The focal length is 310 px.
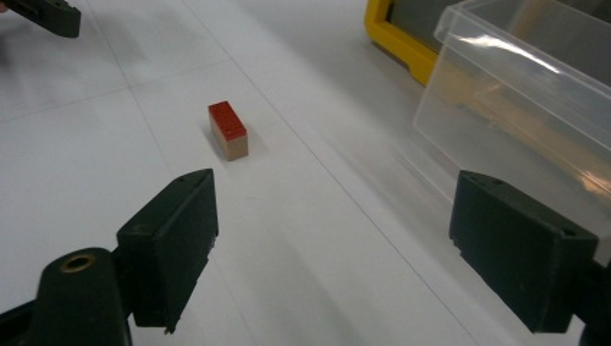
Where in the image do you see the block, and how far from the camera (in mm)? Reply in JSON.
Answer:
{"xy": [229, 130], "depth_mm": 203}

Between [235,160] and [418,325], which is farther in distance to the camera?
[235,160]

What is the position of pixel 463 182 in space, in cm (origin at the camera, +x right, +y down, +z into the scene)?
(4.7, 0.3, 9.2)

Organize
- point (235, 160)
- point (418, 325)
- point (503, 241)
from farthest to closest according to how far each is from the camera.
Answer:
point (235, 160) > point (418, 325) > point (503, 241)

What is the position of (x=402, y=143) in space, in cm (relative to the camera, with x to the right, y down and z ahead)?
(7.5, -2.2, 24.0)

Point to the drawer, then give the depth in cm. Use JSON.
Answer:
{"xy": [532, 92], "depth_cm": 13.4}

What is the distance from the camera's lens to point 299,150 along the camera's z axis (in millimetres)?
229

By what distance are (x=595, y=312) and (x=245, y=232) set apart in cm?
15.5

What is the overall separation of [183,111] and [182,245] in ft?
0.643

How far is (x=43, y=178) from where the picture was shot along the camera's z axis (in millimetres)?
199

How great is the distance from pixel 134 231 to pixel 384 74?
0.909 ft

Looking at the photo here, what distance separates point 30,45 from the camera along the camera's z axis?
11.11 inches

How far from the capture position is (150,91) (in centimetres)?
25.8

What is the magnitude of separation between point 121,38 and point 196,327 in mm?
285

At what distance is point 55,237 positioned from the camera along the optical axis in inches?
6.91

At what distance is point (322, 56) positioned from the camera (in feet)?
1.009

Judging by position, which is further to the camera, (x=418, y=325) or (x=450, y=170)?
(x=450, y=170)

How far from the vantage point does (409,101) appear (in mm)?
272

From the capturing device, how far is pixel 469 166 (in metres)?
0.188
